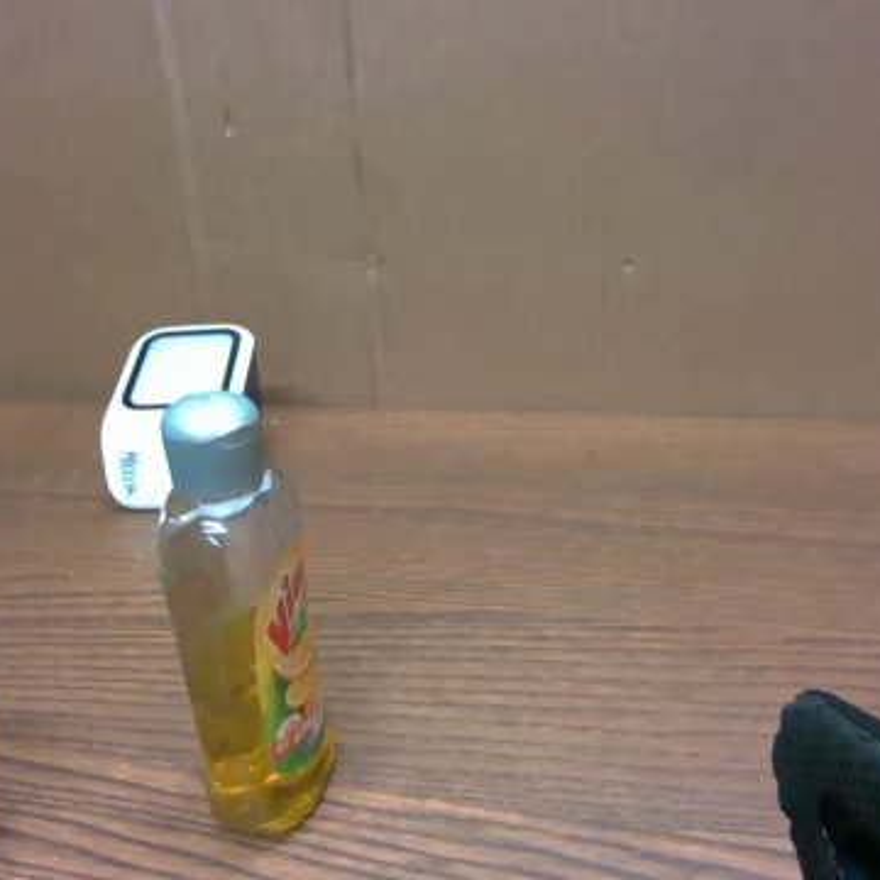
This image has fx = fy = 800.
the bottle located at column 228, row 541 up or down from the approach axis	down
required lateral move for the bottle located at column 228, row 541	left
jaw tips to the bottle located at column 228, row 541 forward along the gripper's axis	14.1 cm
